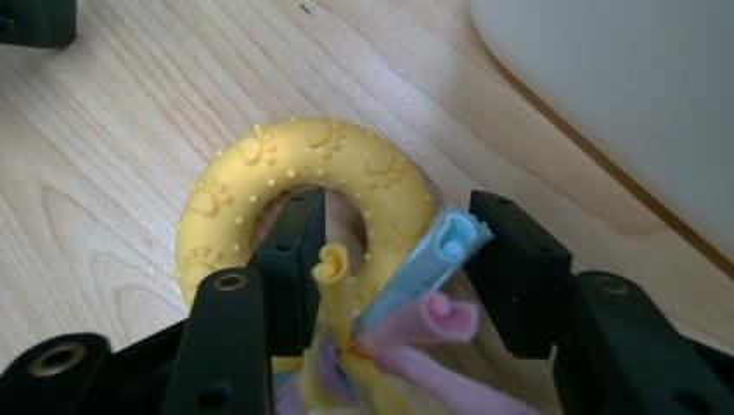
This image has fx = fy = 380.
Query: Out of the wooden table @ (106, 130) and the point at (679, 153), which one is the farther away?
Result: the wooden table @ (106, 130)
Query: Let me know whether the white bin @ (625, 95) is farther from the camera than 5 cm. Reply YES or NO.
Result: YES
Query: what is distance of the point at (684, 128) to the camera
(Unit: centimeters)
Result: roughly 7.9 cm
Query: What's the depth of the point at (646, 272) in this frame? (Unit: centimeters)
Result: roughly 10.5 cm
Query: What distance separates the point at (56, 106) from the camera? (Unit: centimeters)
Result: roughly 13.2 cm
